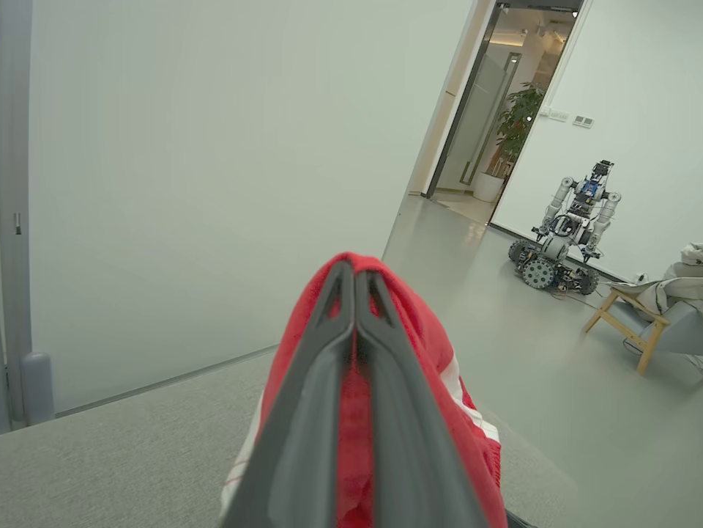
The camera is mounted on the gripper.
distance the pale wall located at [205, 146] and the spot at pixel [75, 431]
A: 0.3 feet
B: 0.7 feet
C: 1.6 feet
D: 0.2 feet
C: 1.6 feet
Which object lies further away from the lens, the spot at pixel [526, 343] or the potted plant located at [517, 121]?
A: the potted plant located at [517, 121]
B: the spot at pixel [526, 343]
A: the potted plant located at [517, 121]
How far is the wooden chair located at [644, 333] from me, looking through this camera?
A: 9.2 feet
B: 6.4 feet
B: 6.4 feet
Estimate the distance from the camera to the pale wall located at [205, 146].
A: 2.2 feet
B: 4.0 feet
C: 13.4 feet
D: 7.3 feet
A: 2.2 feet
